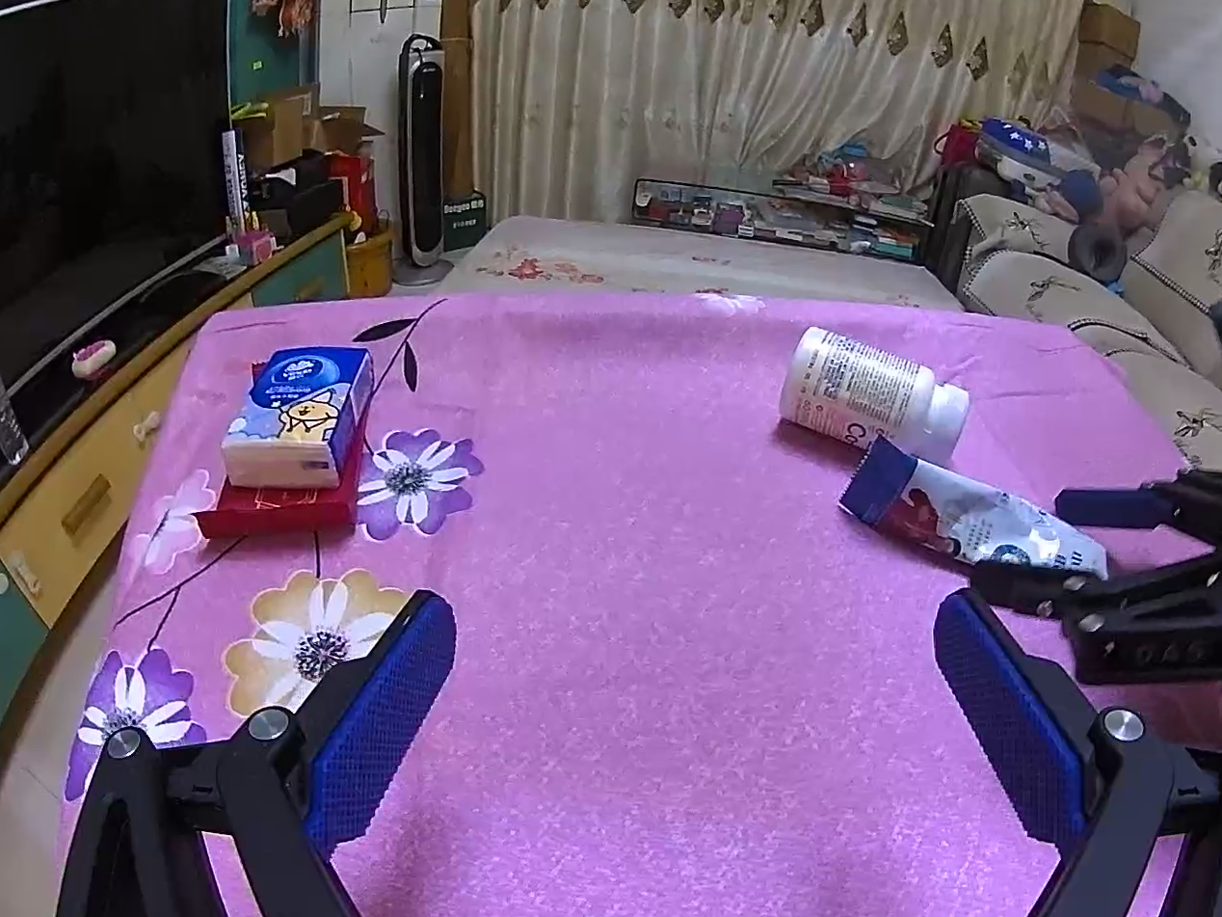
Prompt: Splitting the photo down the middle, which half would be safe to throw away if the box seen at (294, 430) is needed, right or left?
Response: Right

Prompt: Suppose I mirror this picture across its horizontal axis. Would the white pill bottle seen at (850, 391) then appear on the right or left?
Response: Right

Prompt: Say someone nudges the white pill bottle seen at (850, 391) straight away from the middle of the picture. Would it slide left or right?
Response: Right

